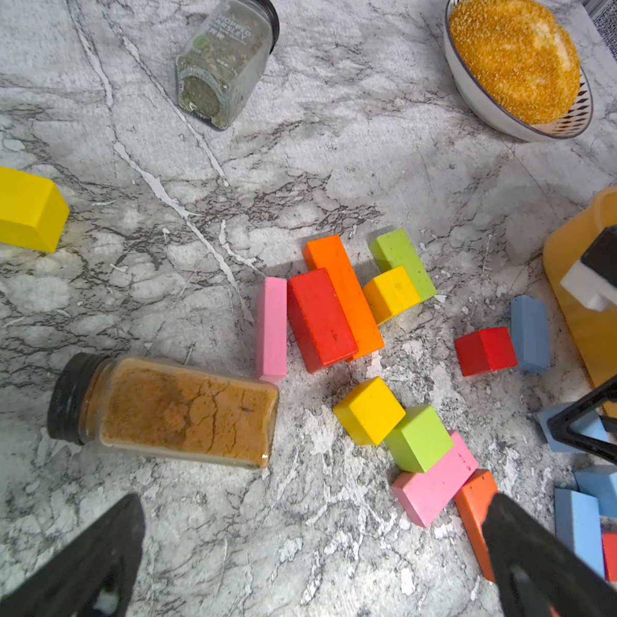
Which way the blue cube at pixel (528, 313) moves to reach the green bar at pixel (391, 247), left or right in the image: left.
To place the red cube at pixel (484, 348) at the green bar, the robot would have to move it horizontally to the left in the image.
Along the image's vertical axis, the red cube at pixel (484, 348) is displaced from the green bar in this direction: down.
